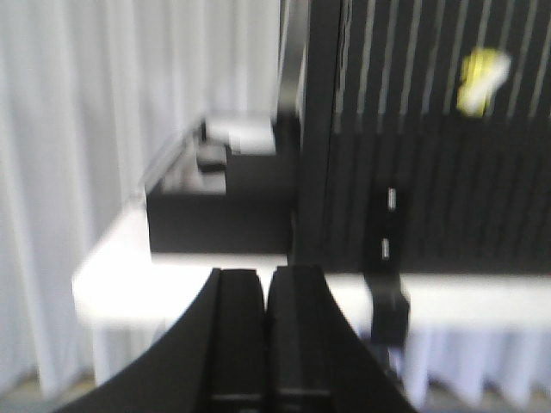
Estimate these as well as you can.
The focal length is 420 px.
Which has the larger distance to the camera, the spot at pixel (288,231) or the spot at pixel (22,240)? the spot at pixel (22,240)
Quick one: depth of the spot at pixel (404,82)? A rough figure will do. 311 mm
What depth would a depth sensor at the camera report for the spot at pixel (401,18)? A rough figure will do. 297 mm
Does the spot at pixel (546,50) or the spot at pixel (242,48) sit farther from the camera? the spot at pixel (242,48)
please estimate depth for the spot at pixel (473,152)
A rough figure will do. 330 mm
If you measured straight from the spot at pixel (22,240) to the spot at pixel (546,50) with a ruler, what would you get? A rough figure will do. 1204 mm
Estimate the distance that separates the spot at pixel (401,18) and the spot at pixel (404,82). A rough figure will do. 44 mm
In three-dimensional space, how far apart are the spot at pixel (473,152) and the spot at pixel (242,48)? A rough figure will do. 771 mm
